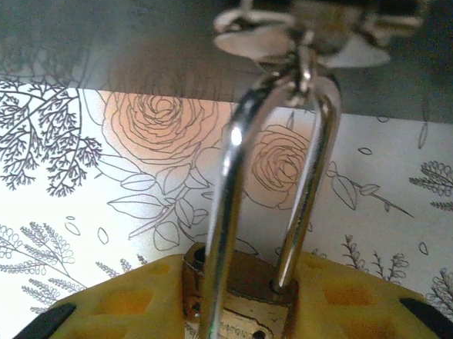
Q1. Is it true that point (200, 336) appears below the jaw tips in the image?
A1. yep

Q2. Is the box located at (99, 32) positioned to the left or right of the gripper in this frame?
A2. left

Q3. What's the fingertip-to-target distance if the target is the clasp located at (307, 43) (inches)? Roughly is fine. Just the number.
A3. 3

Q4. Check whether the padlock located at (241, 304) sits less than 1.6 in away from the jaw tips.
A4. yep

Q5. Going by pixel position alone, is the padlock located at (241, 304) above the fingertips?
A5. nope

